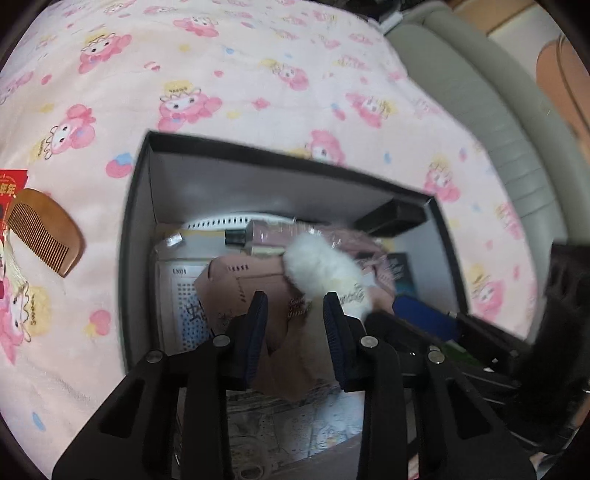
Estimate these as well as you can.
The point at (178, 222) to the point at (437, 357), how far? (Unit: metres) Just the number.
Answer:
0.210
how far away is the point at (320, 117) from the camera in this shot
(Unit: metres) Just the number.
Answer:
0.292
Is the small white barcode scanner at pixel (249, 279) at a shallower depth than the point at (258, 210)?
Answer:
Not in the image.
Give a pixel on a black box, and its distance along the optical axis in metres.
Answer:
(138, 229), 0.102 metres
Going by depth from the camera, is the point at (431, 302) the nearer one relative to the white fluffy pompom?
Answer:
No.
